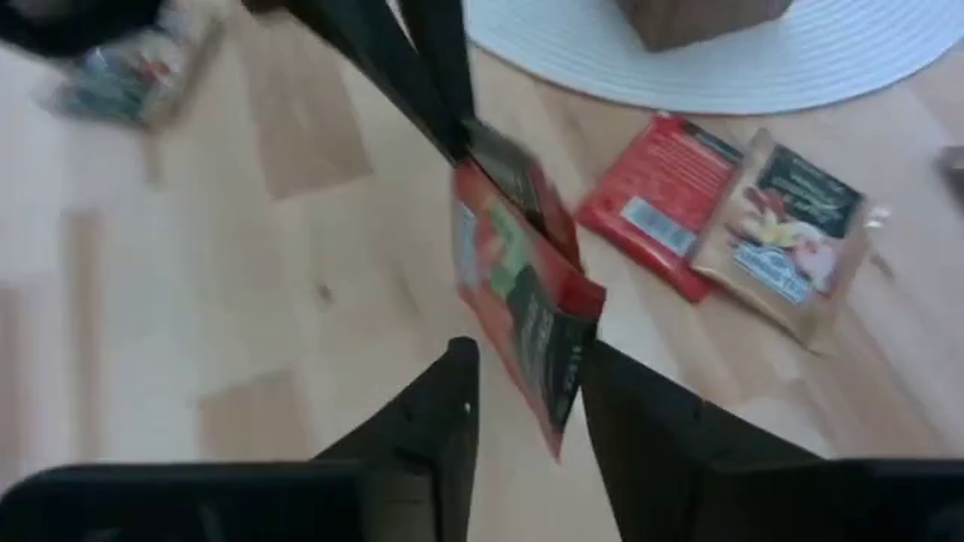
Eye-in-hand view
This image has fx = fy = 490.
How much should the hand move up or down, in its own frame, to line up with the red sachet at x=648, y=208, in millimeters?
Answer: up by 8
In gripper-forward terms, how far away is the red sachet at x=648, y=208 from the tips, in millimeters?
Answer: 109
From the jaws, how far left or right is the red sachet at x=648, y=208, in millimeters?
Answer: right by 60
